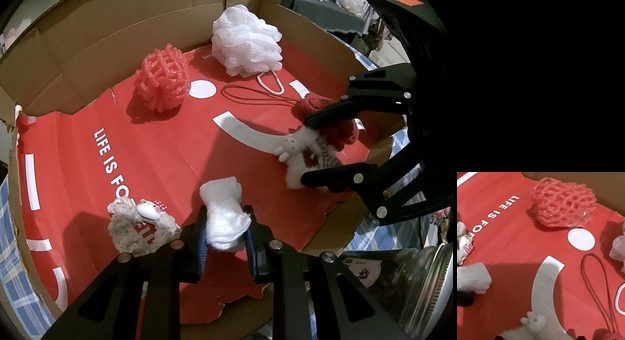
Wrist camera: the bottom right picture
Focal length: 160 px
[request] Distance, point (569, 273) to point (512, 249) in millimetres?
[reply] 67
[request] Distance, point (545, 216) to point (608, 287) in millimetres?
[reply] 93
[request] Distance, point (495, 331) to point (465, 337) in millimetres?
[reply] 30
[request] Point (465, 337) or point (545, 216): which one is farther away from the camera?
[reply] point (545, 216)
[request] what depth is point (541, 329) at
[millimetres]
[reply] 113
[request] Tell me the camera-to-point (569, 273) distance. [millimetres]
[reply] 159
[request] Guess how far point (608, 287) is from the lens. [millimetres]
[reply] 149
